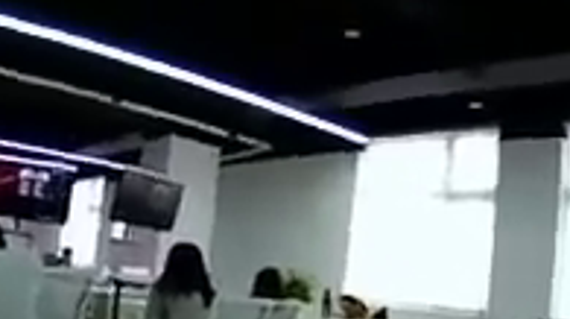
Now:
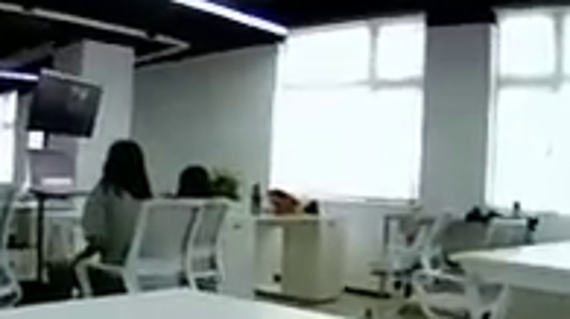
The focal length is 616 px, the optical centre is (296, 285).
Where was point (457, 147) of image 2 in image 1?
[525, 260]
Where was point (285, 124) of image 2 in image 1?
[361, 230]
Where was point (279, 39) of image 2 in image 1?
[358, 147]
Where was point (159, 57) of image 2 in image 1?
[243, 156]
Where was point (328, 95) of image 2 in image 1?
[404, 204]
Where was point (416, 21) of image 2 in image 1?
[490, 135]
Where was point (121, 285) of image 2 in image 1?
out of view
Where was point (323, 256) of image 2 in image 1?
out of view
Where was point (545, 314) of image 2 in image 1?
out of view
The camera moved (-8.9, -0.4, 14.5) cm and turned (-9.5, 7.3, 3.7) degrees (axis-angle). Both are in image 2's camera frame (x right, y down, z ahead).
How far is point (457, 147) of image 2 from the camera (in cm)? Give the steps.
In image 1: (525, 260)
Lens distortion: too large to triangulate
Depth: about 494.4 cm
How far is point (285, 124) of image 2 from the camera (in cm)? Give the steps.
In image 1: (361, 230)
Lens distortion: small
Corrected for the turn = (361, 230) rotated by (9.5, -7.3, -3.7) degrees = (276, 123)
Shift in x = 276 - 285 = -9 px, too small to triangulate
Depth: about 589.1 cm
